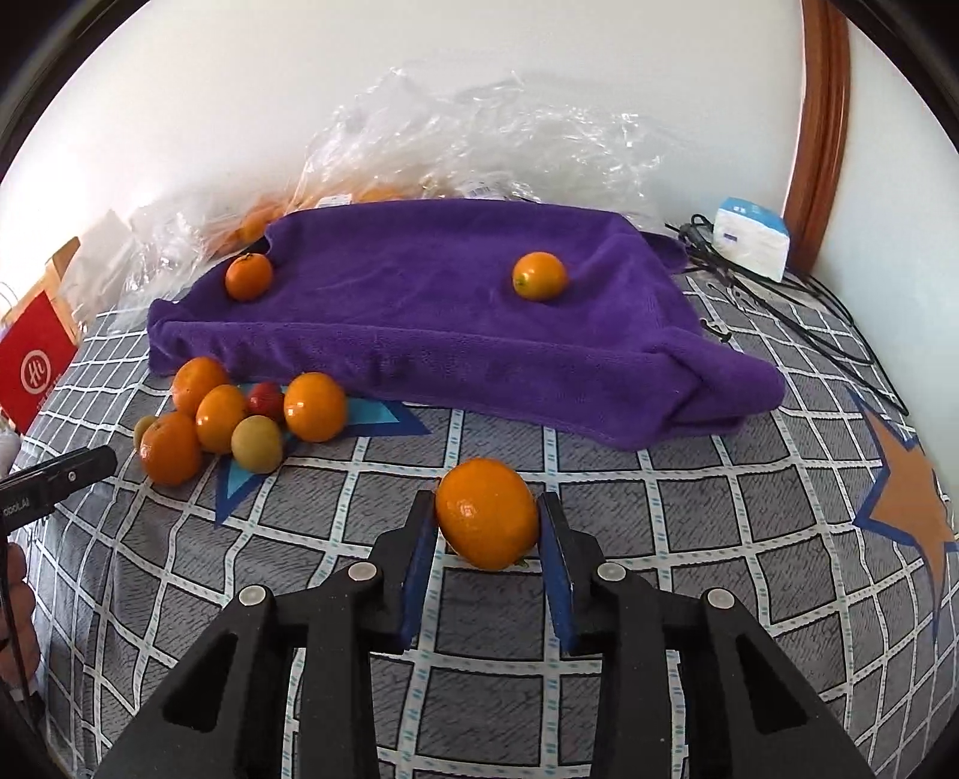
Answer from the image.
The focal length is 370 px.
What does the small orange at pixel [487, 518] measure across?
About 28 mm, judging by the image.
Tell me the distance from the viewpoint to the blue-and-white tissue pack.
Roughly 278 mm.
